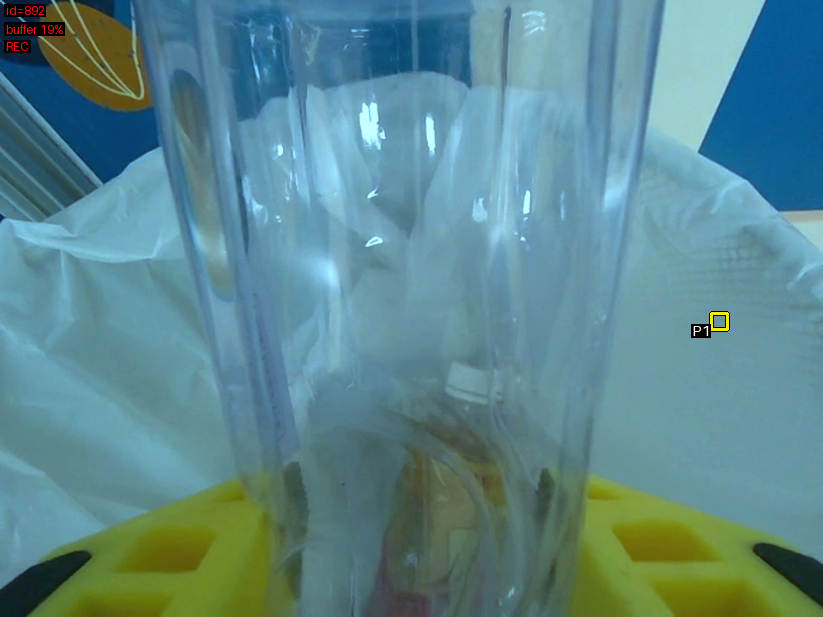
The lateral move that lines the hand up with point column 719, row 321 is 9.0 cm right.
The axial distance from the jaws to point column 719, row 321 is 6.5 cm.
